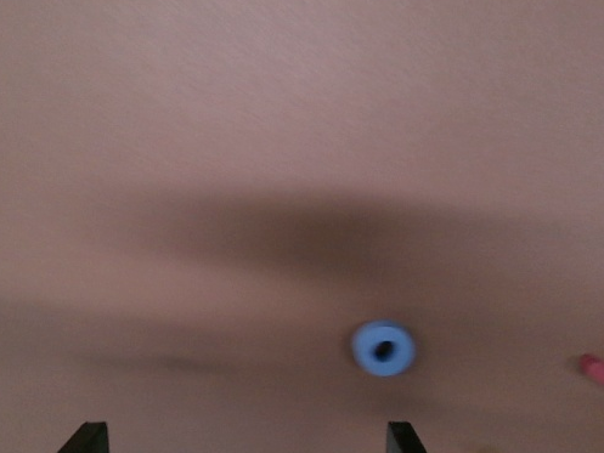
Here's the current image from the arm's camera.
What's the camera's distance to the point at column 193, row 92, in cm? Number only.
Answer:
19.5
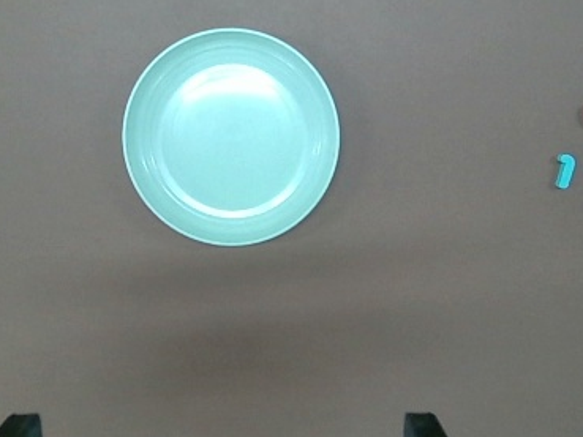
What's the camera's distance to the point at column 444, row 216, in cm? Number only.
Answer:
60.1
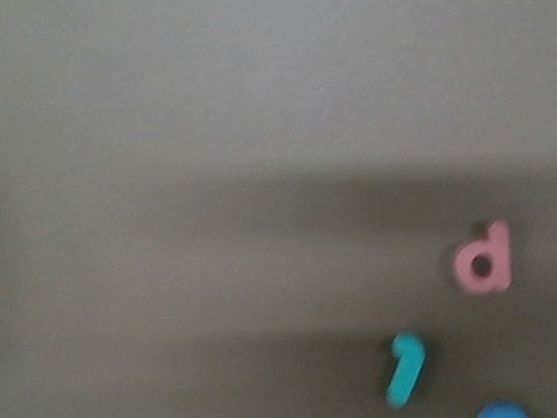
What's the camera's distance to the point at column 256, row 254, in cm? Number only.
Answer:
31.0
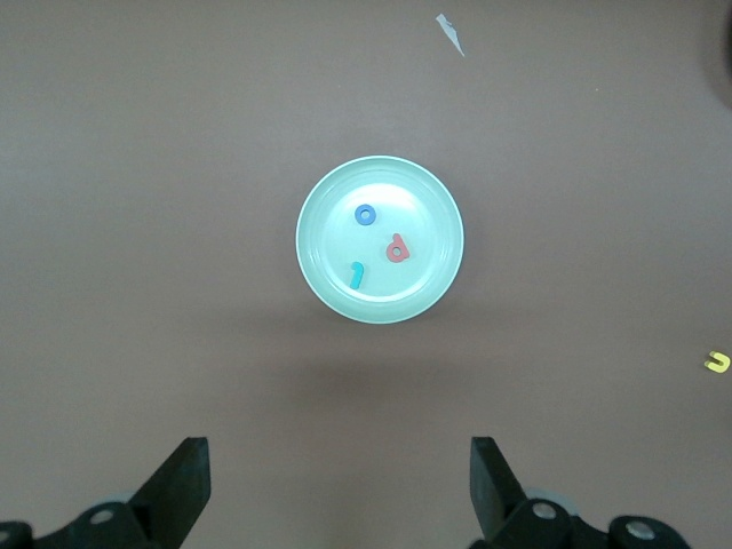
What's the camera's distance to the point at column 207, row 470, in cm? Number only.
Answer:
15.1
